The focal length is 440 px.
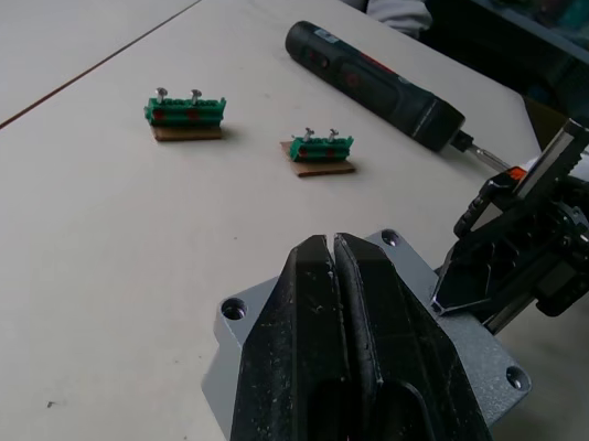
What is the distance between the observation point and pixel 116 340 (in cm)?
16.9

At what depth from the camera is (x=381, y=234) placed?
16.0 cm

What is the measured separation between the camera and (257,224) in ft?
0.787

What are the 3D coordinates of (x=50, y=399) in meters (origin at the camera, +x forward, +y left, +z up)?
(0.148, 0.084, -0.062)

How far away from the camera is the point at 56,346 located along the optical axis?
0.159m

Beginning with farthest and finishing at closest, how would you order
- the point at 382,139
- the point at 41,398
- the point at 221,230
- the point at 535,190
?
the point at 382,139
the point at 221,230
the point at 535,190
the point at 41,398

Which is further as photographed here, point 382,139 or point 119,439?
point 382,139

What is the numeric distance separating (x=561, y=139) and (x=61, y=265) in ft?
0.680

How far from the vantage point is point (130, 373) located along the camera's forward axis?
0.536 feet

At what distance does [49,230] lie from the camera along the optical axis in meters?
0.189

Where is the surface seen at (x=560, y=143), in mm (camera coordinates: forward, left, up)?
(165, -102, 29)

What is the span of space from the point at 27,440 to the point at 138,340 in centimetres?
4.8

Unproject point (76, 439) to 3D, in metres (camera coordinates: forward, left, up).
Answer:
(0.143, 0.073, -0.073)

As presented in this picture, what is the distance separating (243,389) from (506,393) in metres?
0.107

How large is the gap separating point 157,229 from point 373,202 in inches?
5.79

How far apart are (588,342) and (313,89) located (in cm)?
27.3

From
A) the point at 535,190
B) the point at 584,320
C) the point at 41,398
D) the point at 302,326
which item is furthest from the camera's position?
the point at 584,320

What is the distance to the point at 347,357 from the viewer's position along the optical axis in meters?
0.064

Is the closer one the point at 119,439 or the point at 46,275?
the point at 119,439

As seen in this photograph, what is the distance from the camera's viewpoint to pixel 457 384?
62mm

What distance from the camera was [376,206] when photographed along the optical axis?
0.958ft

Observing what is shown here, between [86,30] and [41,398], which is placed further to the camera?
[86,30]

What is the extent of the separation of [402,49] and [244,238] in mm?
414
